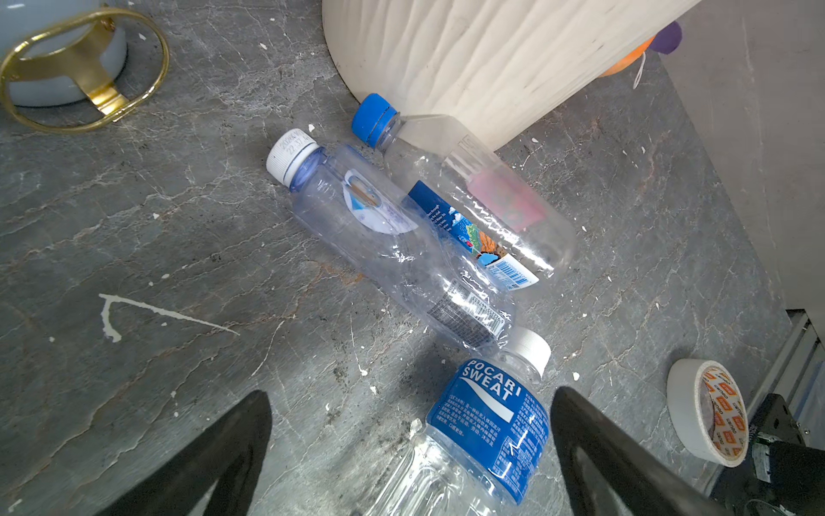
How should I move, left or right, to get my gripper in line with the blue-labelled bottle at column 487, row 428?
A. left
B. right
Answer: B
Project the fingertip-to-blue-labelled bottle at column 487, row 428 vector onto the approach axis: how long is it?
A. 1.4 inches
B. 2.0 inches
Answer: A
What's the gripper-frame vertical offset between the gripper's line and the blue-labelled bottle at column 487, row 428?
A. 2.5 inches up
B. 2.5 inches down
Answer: B
